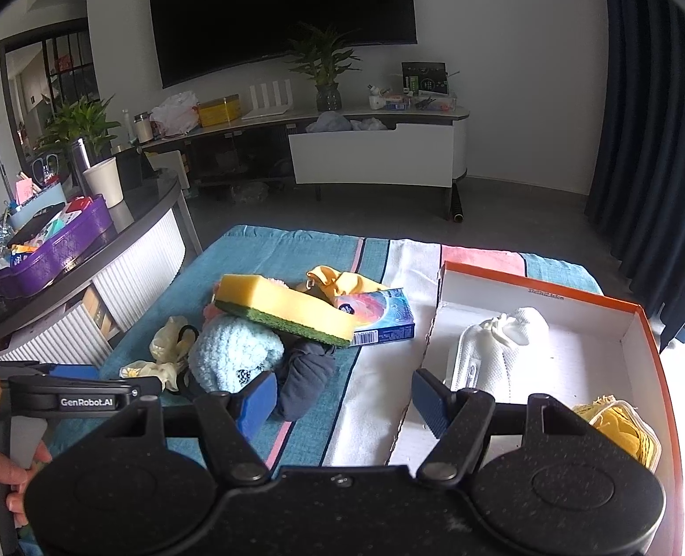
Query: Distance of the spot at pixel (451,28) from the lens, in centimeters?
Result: It's about 101.3 centimeters away.
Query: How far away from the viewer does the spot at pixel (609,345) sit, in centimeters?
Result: Looks like 24.6 centimeters.
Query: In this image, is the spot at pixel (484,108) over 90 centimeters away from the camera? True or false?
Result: True.
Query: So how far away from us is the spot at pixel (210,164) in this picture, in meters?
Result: Maybe 1.407 meters.
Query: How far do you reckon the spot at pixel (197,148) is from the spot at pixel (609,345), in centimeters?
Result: My estimate is 158.4 centimeters.
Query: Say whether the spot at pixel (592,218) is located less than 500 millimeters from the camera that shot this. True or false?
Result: False.
